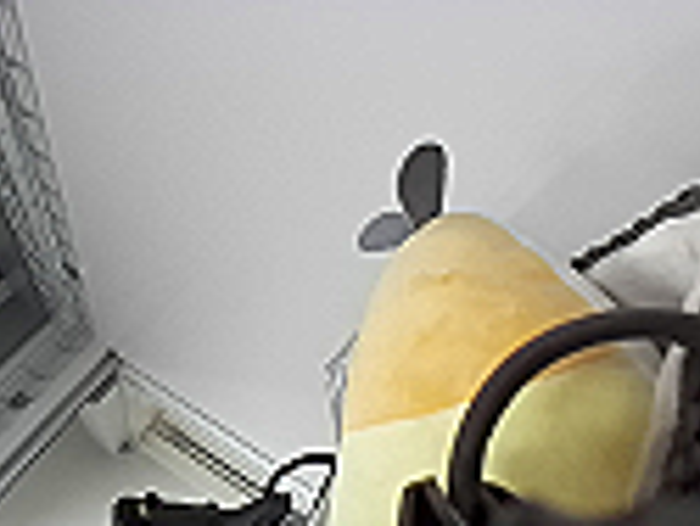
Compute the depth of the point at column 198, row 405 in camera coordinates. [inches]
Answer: 61.6
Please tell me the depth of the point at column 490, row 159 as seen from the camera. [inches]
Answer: 17.5
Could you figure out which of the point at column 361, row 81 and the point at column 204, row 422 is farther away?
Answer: point at column 204, row 422
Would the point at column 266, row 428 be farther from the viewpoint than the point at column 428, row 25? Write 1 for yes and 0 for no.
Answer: 1
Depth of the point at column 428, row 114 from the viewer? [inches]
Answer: 17.5
